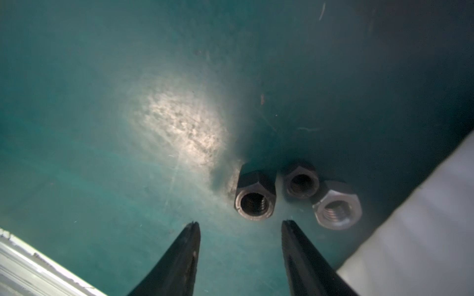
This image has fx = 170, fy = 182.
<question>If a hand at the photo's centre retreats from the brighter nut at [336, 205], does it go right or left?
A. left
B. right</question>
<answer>A. left</answer>
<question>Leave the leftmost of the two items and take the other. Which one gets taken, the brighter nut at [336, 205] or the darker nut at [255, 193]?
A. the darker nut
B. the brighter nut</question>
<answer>B. the brighter nut</answer>
